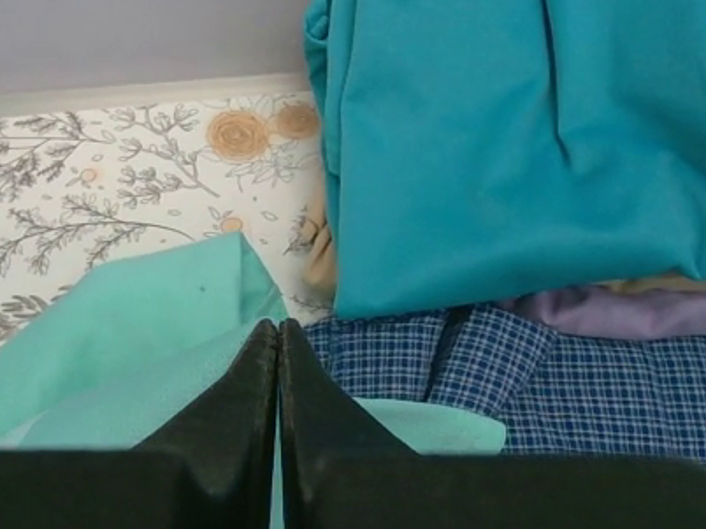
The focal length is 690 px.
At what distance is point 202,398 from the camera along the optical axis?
0.324 feet

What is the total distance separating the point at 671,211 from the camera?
33.5cm

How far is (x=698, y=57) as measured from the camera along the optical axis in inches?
12.97

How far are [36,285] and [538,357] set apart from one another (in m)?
0.274

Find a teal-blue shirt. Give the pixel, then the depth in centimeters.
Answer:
(566, 99), 36.9 centimeters

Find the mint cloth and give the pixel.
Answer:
(88, 362)

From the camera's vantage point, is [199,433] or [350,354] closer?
[199,433]

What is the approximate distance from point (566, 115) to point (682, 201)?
71 mm

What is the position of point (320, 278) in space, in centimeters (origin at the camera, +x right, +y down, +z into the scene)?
(-1.8, 0.8, 37.6)

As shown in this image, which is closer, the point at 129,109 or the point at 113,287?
the point at 113,287

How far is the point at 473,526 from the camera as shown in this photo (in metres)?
0.033

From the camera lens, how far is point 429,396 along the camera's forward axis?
358mm

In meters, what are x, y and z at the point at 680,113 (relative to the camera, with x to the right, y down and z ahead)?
(0.153, -0.071, 0.337)

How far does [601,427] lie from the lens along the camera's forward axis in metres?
0.370

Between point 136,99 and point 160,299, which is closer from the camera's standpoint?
point 160,299

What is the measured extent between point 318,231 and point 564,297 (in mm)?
137

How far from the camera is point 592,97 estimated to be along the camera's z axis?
0.368 m

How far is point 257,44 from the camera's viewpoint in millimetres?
442

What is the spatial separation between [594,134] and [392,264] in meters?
0.124
